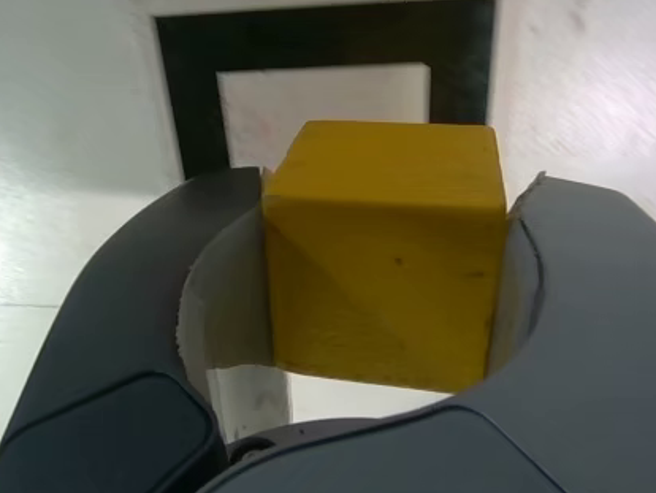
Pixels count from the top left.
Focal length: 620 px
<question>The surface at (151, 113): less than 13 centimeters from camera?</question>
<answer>no</answer>
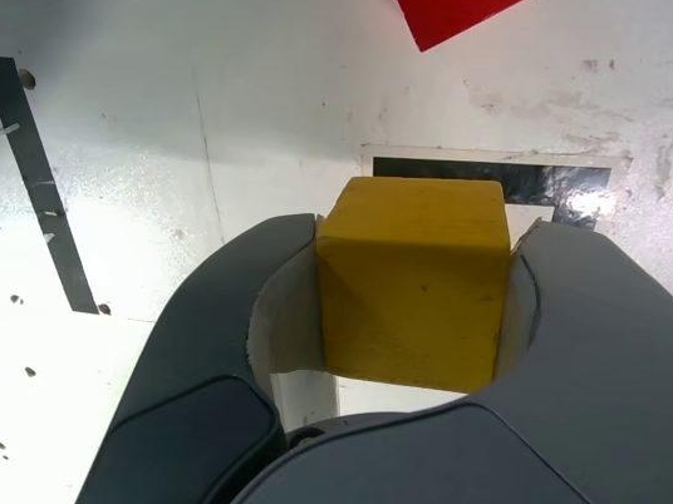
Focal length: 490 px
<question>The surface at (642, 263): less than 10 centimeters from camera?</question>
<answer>no</answer>
